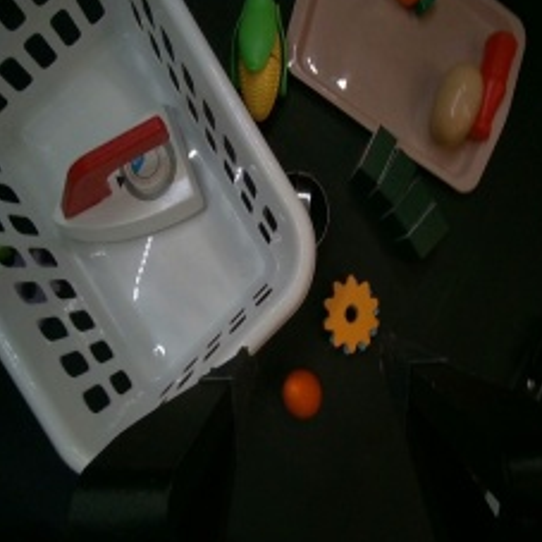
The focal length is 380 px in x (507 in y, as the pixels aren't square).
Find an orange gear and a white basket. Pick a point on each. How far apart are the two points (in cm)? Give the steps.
Orange gear: at (352, 323), depth ~ 33.4 cm
White basket: at (94, 337), depth ~ 30.9 cm
Difference in the image plane ~ 21.7 cm
Depth difference = 33.4 - 30.9 = 2.5 cm
Straight-line distance = sqrt(difference in the image plane**2 + depth difference**2) = sqrt(21.7**2 + 2.5**2) = 21.8 cm
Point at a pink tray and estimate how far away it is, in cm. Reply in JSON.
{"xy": [385, 63], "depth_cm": 35.5}
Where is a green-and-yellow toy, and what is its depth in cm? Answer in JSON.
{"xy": [259, 48], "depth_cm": 30.9}
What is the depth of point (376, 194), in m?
0.33
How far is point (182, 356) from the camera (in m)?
0.34
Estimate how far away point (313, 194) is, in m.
0.33
